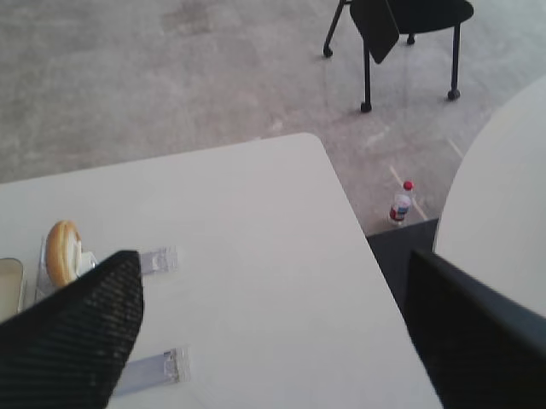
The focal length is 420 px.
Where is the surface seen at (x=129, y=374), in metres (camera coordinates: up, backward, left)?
(-0.219, -0.501, 0.174)

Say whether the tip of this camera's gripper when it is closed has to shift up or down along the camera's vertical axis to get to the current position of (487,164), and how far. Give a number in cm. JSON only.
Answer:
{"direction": "up", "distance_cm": 7.5}

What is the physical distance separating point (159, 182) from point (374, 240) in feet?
2.74

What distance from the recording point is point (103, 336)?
0.10 metres

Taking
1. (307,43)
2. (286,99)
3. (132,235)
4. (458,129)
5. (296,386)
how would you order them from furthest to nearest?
(307,43) > (286,99) > (458,129) > (132,235) > (296,386)

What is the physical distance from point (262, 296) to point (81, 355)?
0.49m

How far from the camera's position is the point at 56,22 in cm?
278.7

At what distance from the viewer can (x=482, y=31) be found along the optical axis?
2695mm

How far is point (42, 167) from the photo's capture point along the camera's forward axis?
1952 millimetres

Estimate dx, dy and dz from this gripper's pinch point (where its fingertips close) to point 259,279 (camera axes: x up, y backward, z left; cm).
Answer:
(-9.8, -46.1, 2.1)

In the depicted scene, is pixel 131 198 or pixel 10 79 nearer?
pixel 131 198

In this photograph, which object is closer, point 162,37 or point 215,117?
point 215,117

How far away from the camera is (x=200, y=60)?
2.51 meters

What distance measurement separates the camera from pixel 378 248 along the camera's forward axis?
132.2 cm

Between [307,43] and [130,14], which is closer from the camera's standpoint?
[307,43]

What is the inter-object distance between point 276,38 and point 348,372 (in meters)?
2.47

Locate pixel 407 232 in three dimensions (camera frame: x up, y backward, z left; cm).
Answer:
(-13.4, -136.1, -43.0)

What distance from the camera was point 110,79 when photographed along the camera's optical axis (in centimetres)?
238.3

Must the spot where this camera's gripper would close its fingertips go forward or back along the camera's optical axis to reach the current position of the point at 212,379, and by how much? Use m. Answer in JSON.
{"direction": "forward", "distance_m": 0.376}

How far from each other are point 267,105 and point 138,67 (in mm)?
837

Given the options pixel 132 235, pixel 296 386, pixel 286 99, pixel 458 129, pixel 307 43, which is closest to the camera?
pixel 296 386

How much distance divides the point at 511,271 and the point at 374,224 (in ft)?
3.50

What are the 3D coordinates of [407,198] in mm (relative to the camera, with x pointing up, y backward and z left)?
(-28, -1642, -519)

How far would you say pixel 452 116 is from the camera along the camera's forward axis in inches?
85.21

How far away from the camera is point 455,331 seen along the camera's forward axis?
3.69 inches

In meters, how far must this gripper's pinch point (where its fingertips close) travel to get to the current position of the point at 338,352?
0.44

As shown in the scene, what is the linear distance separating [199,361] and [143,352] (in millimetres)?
71
